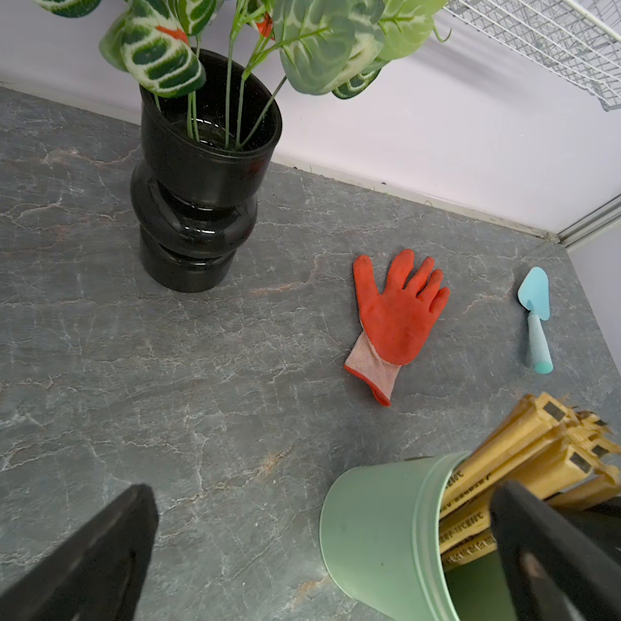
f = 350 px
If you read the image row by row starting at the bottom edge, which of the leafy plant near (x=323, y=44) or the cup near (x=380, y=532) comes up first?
the cup
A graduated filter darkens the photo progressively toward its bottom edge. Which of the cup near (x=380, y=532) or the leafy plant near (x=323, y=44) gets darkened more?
the cup
